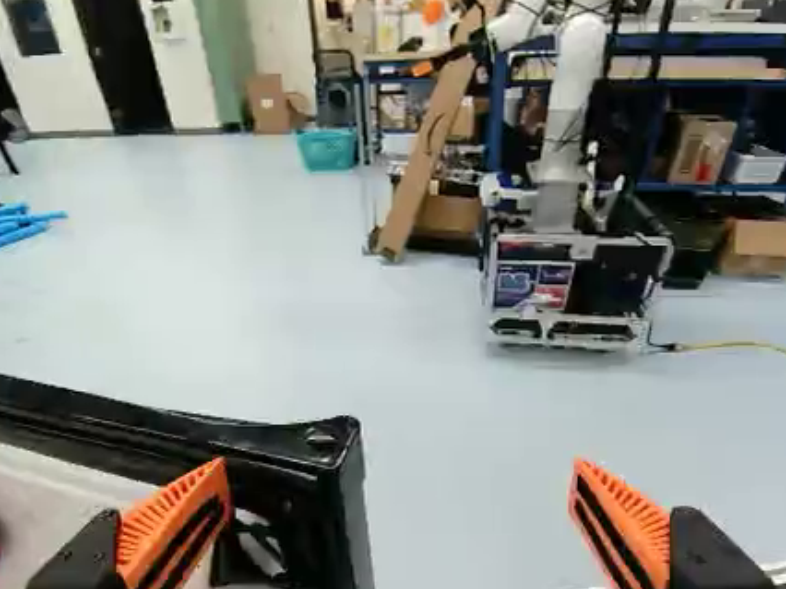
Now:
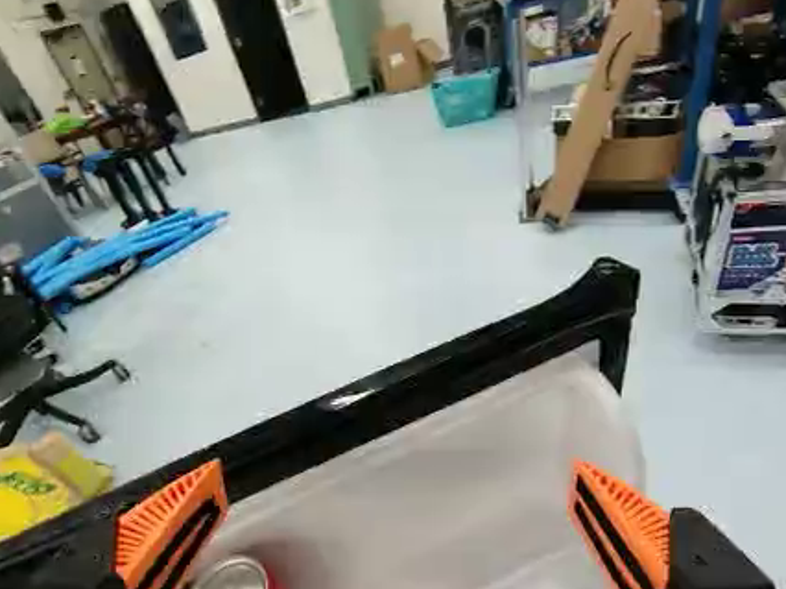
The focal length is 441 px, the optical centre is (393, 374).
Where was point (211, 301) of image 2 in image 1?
[36, 298]
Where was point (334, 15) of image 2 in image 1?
[206, 50]
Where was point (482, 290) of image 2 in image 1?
[323, 305]
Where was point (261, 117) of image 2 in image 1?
[117, 130]
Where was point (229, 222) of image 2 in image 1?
[65, 224]
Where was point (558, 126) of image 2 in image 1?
[393, 178]
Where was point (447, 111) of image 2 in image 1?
[310, 157]
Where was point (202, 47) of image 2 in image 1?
[54, 49]
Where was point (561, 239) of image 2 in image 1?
[395, 270]
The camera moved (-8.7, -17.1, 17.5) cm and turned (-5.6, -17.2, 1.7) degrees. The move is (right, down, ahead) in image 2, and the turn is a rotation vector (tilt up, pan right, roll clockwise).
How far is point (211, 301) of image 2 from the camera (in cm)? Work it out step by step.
Same point in image 1: (36, 298)
Lens distortion: small
Corrected for the turn = (36, 298) rotated by (5.6, 17.2, -1.7) degrees = (210, 276)
Disparity in y = 276 - 301 = -25 px
Pixels from centre = 276 - 374 = -98 px
Depth = (focal length * move down - pixels from centre * move ahead) / disparity = (441 * (-17.1) - (-98) * 17.5) / (-25) = (-7541.1 - (-1715)) / (-25) = -5826.1 / (-25) = 233.0 cm
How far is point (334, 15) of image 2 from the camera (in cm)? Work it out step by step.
Same point in image 1: (206, 50)
Lens distortion: small
Corrected for the turn = (206, 50) rotated by (5.6, 17.2, -1.7) degrees = (330, 13)
Disparity in x = 330 - 334 = -4 px, too small to triangulate
Estimated depth ≈ 534.5 cm
